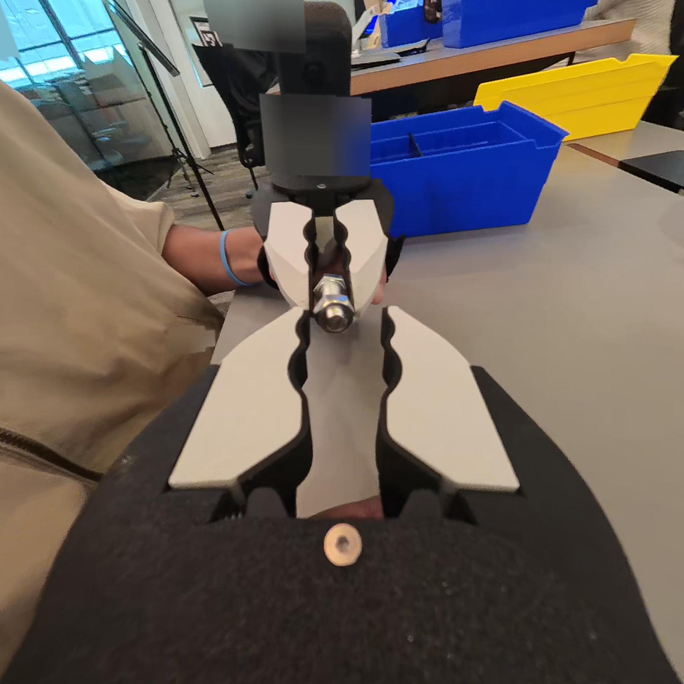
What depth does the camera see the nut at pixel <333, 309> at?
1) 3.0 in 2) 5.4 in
2
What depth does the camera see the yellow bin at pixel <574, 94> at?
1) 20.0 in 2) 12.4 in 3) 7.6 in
1
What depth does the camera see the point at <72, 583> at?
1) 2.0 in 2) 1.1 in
1
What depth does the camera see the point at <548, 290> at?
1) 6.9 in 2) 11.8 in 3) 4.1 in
2
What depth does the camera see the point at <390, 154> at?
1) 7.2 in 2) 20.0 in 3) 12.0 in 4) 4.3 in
2
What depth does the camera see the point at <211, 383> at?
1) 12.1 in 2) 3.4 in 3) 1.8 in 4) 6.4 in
2
